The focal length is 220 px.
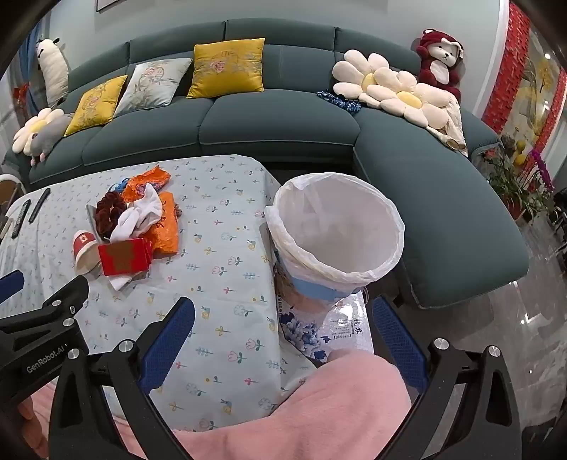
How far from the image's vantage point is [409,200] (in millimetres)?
577

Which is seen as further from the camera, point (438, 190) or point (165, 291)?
point (438, 190)

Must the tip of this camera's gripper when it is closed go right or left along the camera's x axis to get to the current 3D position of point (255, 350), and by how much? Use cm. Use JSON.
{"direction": "left", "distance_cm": 4.0}

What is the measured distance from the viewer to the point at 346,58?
3.243ft

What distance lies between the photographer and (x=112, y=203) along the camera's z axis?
298 millimetres

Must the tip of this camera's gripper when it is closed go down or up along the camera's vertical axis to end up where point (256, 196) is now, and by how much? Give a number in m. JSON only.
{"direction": "up", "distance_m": 0.121}

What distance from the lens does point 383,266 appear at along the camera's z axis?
1.057ft

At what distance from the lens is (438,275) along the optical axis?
0.455 meters

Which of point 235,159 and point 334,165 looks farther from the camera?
point 334,165

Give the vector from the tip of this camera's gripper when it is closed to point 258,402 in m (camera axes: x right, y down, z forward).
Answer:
(-0.035, 0.172, 0.090)

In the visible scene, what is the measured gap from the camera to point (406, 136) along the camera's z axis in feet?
2.620

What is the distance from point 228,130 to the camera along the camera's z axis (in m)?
0.802

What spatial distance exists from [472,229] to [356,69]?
44.68 inches

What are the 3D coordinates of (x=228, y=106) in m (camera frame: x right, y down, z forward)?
(-0.264, -0.611, 0.866)

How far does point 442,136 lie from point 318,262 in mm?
1022

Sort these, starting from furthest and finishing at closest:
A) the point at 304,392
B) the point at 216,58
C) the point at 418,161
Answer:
the point at 216,58 > the point at 418,161 > the point at 304,392

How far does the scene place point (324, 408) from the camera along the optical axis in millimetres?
169

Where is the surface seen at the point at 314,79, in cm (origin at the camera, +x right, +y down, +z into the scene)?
(18.1, -96.6, 107.7)

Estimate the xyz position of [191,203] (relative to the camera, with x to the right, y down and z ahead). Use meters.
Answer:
(-0.191, -0.070, 0.415)

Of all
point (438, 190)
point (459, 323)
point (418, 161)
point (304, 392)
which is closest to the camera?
point (304, 392)

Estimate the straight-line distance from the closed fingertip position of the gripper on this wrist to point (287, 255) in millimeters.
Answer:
207

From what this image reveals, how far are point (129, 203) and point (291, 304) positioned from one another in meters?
0.446

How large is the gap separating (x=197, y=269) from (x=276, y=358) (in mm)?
181

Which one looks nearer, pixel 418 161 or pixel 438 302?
pixel 438 302

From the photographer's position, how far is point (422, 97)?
93.9 centimetres

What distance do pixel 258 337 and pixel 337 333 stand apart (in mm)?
309

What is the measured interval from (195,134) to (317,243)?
2.243ft
